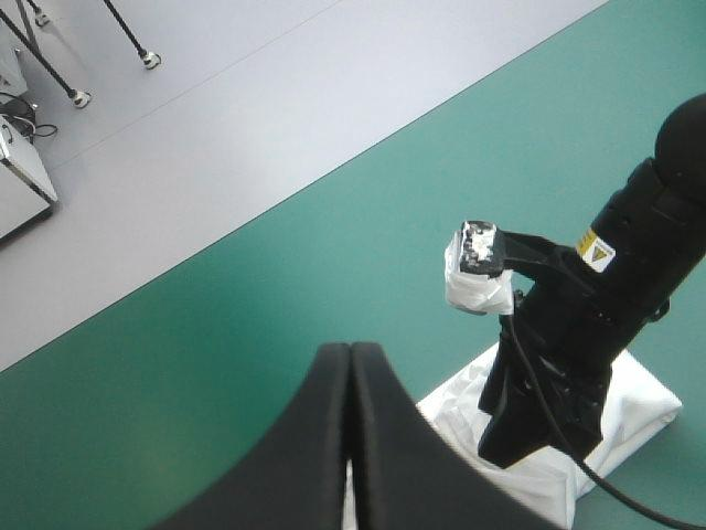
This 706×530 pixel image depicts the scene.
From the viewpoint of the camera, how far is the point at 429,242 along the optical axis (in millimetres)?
622

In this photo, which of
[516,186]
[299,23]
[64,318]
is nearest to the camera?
[516,186]

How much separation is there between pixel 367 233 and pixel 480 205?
0.443 ft

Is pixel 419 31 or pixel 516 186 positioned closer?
pixel 516 186

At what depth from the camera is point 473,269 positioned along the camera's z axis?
0.334m

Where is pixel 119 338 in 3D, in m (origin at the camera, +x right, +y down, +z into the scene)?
(-0.277, 0.122, 0.666)

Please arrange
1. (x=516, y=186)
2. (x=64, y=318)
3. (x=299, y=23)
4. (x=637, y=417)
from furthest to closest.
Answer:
(x=299, y=23) → (x=64, y=318) → (x=516, y=186) → (x=637, y=417)

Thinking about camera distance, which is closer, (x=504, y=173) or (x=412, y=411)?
(x=412, y=411)

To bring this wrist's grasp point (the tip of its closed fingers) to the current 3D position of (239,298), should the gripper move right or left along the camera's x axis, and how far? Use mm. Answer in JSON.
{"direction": "left", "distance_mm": 131}

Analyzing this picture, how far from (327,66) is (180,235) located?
2.916 feet

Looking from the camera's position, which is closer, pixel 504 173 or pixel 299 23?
pixel 504 173

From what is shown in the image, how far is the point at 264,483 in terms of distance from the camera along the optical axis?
0.222ft

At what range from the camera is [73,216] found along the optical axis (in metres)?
2.065

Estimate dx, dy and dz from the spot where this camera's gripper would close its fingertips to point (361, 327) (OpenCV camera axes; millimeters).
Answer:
(12, 64, 463)

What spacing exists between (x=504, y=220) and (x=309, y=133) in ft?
4.715

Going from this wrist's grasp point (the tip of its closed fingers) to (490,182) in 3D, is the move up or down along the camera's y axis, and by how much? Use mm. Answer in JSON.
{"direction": "up", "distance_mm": 97}

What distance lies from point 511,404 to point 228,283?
40.7 cm

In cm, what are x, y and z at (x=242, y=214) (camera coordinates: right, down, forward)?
(-35.4, -7.7, 181.7)

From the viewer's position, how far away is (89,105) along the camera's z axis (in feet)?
8.191

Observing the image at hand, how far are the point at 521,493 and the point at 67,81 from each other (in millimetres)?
2859

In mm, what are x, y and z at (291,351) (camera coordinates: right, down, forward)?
(-61, 123, 589)

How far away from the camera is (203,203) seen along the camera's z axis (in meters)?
1.904

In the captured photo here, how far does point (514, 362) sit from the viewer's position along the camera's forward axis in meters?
0.356

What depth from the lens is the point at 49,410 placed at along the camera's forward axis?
633 mm

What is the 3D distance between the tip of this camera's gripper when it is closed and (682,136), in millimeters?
261

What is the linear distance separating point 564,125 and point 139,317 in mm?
569

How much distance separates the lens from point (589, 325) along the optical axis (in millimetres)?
335
